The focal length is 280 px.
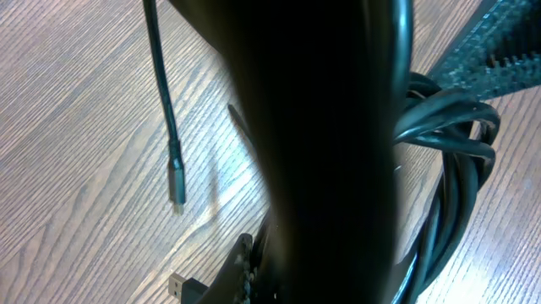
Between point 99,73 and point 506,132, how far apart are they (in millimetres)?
482

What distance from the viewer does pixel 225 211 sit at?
0.956 feet

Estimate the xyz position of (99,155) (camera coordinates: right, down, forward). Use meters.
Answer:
(-0.191, 0.004, 0.303)

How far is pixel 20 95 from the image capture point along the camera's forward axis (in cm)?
31.8

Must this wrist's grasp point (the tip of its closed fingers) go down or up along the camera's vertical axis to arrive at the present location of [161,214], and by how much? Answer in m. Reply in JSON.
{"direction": "down", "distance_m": 0.032}

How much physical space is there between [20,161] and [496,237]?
523 mm

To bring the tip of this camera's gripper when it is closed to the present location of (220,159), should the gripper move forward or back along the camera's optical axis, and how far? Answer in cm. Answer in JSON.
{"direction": "forward", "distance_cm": 20.8}

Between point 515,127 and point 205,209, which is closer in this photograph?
point 205,209

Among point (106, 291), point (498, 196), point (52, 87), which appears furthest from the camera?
point (52, 87)

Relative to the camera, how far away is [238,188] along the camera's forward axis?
0.973 ft

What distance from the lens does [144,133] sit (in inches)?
12.17

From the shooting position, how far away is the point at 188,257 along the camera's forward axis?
0.281 m

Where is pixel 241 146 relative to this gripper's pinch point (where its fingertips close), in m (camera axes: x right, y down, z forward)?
(-0.032, -0.040, 0.212)

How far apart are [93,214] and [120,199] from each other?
0.104ft

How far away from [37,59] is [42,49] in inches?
0.56

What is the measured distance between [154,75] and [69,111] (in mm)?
104

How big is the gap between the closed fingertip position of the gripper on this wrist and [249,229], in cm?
19.9

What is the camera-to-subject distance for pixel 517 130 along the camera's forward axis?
314 mm

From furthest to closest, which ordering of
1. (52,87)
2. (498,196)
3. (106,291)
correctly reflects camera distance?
(52,87) → (498,196) → (106,291)

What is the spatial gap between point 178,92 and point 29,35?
0.204m

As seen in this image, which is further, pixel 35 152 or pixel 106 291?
pixel 35 152

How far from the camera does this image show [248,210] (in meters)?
0.292

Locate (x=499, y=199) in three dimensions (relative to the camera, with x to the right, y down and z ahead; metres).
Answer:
(0.249, 0.052, 0.297)

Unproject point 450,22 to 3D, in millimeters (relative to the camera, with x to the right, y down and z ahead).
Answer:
(226, -165, 344)

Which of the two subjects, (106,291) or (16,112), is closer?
(106,291)

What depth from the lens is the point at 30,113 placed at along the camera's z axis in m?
0.313

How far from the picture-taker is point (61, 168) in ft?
0.984
